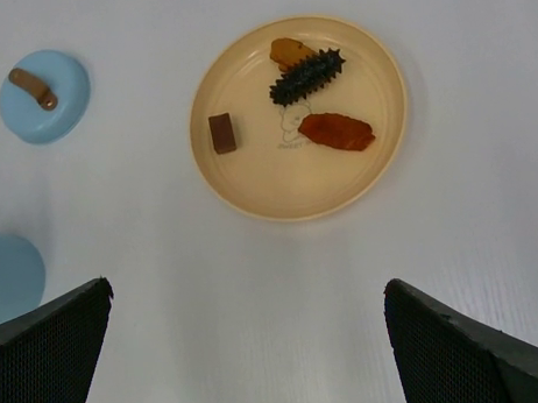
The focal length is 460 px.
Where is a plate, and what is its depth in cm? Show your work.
Position in the image: (284, 177)
Endpoints: (199, 168), (398, 69)
Size in the image = sqrt((398 - 199)^2 + (168 - 69)^2) = 222 px
Actual size ≈ 20.0 cm
Distance = focal length * actual size / size in the image = 460 * 20.0 / 222 = 41.4 cm
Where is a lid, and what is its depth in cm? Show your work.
Position in the image: (43, 96)
Endpoints: (16, 133), (72, 58)
Size in the image = sqrt((72 - 16)^2 + (133 - 58)^2) = 94 px
Actual size ≈ 10.4 cm
Distance = focal length * actual size / size in the image = 460 * 10.4 / 94 = 50.9 cm
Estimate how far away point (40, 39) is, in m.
0.55
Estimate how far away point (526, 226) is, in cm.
36.2
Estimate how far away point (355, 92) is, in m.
0.42
